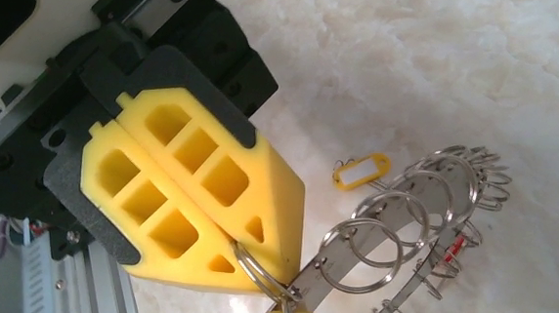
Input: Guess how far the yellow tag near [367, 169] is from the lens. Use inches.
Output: 12.2
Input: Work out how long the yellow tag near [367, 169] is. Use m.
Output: 0.047
